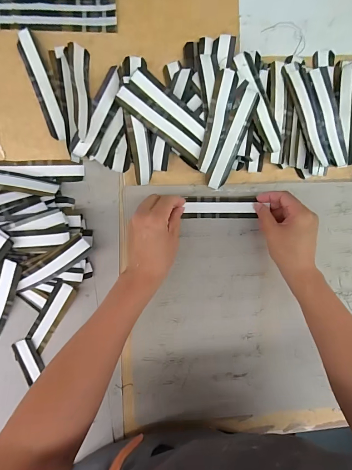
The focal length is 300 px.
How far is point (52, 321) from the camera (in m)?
0.439
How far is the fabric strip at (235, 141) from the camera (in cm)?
42.8
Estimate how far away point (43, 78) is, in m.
0.399
